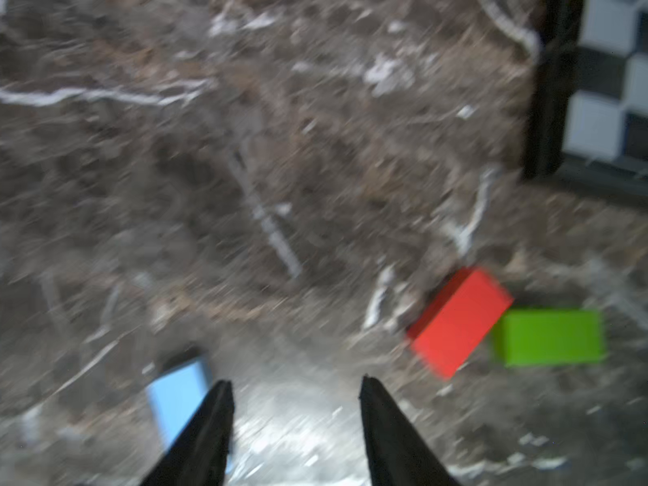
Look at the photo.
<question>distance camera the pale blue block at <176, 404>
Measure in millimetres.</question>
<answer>148 millimetres</answer>
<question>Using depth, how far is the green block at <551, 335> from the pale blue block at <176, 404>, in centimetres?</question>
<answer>22.3 centimetres</answer>
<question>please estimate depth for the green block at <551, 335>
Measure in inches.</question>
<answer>7.1 inches</answer>
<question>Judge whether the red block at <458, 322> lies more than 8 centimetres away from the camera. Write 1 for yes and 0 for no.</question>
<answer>1</answer>
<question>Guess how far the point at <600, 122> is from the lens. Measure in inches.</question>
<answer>7.0 inches</answer>
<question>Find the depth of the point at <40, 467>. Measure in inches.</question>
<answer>5.8 inches</answer>
